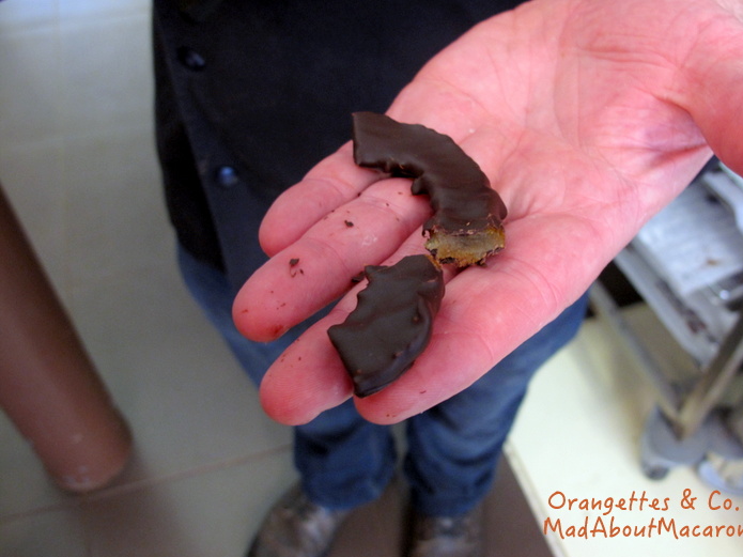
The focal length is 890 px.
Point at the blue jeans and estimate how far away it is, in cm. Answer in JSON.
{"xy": [432, 433], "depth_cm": 94.7}
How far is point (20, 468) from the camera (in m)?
1.14
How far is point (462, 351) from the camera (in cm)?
60.0
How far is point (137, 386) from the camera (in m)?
1.25
